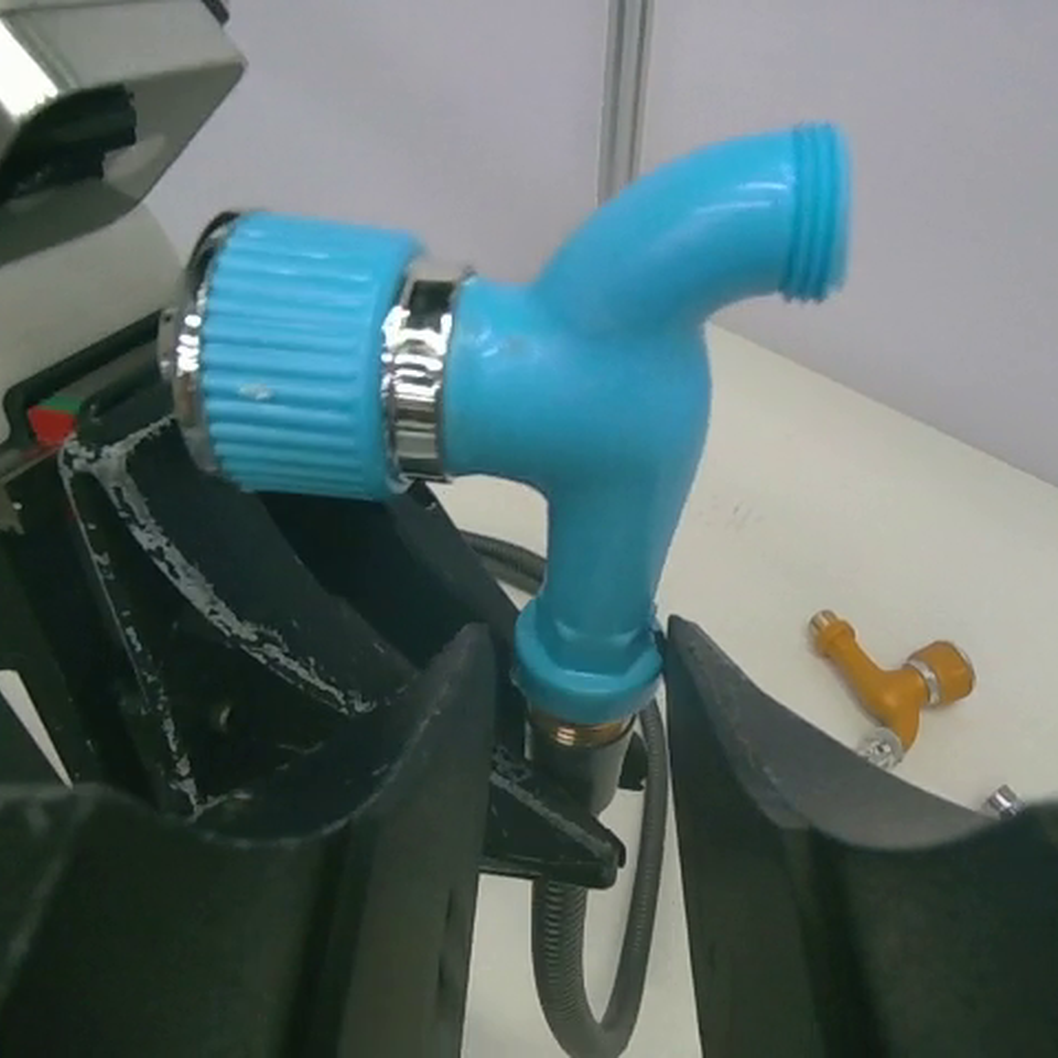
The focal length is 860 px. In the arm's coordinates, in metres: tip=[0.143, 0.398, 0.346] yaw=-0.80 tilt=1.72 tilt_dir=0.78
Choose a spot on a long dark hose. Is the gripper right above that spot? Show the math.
Long dark hose: pixel (556, 904)
Where the gripper would land: (578, 641)
Gap right in the image ≈ -0.003 m
Gap up in the image ≈ -0.014 m
Image right, in the arm's axes = (cos(yaw), sin(yaw)) = (cos(-0.80), sin(-0.80)) = (0.697, -0.717)
Image up, in the arm's axes = (-sin(yaw), cos(yaw)) = (0.717, 0.697)
Move = gap right * image right + gap up * image up = -0.003 * (0.697, -0.717) + (-0.014) * (0.717, 0.697) = (-0.012, -0.008) m
Target = tip + move = (0.143, 0.398) + (-0.012, -0.008) = (0.131, 0.390) m
Length of the move = sqrt((-0.012)^2 + (-0.008)^2) = 0.014 m
Lined up (within 0.02 m)? 0.014 < 0.02, so yes
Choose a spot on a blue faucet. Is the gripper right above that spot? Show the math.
Blue faucet: pixel (342, 364)
Where the gripper would land: (578, 641)
Gap right in the image ≈ -0.030 m
Gap up in the image ≈ -0.007 m (measured in the arm's xy plane; from this camera angle, the point appears above the landing spot)
Image right, in the arm's axes = (cos(yaw), sin(yaw)) = (cos(-0.80), sin(-0.80)) = (0.697, -0.717)
Image up, in the arm's axes = (-sin(yaw), cos(yaw)) = (0.717, 0.697)
Move = gap right * image right + gap up * image up = -0.030 * (0.697, -0.717) + (-0.007) * (0.717, 0.697) = (-0.026, 0.017) m
Target = tip + move = (0.143, 0.398) + (-0.026, 0.017) = (0.117, 0.415) m
Length of the move = sqrt((-0.026)^2 + 0.017^2) = 0.031 m
Lined up (within 0.02 m)? 0.031 >= 0.02, so no
